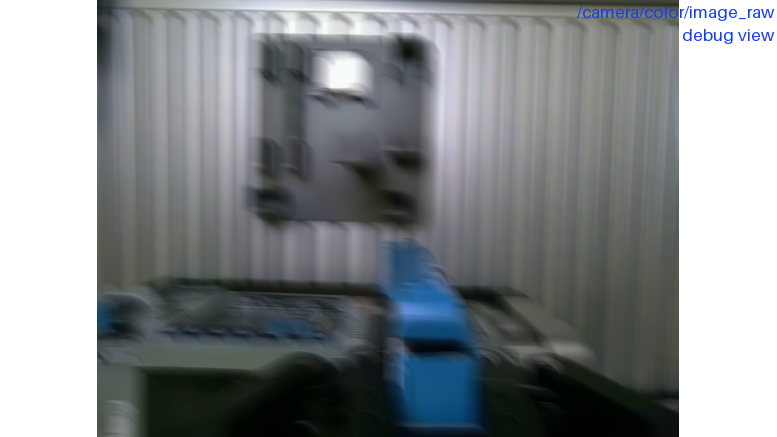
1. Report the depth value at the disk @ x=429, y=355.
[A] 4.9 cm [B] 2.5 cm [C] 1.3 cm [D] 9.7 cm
[D]
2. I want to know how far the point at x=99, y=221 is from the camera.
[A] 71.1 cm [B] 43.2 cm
[B]
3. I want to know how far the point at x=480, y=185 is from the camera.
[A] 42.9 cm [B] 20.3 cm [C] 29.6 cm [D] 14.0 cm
[A]
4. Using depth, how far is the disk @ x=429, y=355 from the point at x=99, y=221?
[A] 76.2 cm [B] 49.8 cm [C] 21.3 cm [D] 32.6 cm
[B]
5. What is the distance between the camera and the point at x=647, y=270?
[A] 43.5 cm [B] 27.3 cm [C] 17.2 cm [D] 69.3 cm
[A]
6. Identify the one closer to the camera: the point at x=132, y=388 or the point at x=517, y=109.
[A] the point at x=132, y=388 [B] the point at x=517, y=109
[A]
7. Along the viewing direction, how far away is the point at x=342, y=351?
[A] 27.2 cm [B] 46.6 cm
[A]
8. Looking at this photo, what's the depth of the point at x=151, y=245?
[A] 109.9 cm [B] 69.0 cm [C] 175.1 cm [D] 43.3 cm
[D]
